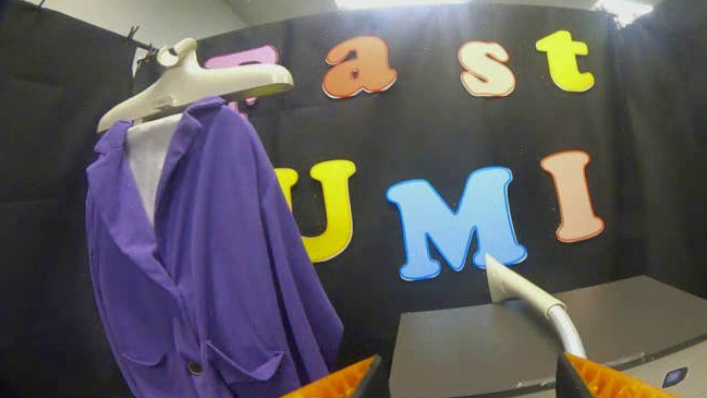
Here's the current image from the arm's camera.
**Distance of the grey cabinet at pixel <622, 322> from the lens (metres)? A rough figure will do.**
Roughly 0.39 metres.

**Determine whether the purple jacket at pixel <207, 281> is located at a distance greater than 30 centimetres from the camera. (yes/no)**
Yes.

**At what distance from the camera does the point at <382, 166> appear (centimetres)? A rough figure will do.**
98 centimetres.

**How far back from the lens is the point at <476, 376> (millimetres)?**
Maybe 354 millimetres.

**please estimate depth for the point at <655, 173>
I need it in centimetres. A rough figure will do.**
Estimated at 77 centimetres.

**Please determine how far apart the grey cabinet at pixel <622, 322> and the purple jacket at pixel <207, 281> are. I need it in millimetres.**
Somewhere around 579 millimetres.

